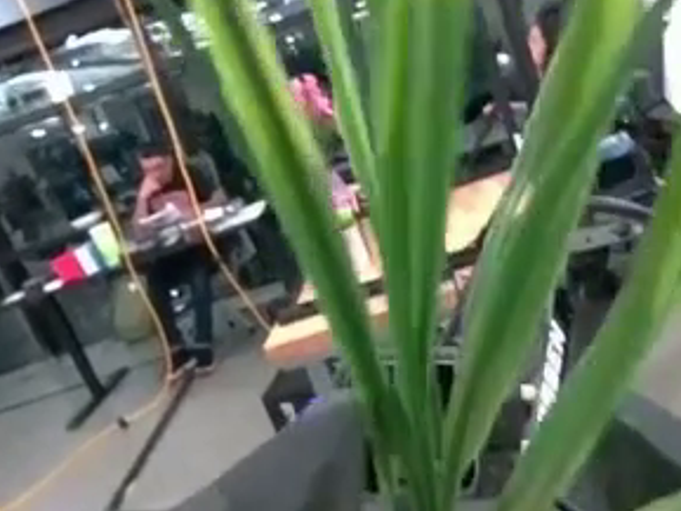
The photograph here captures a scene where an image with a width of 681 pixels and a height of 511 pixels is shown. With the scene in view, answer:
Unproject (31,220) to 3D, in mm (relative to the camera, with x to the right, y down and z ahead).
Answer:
(-1832, -206, 4763)

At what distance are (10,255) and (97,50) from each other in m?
1.329

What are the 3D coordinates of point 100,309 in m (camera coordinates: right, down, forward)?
(-1.427, 0.331, 4.721)

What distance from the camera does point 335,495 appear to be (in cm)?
8.1

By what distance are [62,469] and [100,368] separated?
1.146m

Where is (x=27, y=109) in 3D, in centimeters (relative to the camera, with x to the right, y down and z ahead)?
(-181.3, -84.8, 467.1)

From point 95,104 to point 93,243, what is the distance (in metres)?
0.948

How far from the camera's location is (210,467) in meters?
3.220

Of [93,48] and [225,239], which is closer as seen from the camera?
[225,239]

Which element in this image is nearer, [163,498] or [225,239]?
[163,498]

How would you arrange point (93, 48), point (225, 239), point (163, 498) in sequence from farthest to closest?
point (93, 48), point (225, 239), point (163, 498)

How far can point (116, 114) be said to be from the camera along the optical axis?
4.670 m

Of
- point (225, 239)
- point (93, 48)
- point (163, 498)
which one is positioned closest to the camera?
point (163, 498)

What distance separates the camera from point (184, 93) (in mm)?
4650

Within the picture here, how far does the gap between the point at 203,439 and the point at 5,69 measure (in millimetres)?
2588

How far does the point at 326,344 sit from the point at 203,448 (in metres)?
1.862

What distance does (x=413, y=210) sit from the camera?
0.092 m

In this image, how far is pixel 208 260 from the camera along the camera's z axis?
4.322 meters

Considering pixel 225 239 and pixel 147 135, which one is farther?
pixel 147 135

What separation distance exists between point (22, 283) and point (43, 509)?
1.638 meters

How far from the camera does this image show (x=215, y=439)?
345.2cm

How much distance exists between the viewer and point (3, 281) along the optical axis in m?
4.771

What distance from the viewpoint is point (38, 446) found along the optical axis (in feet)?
13.639
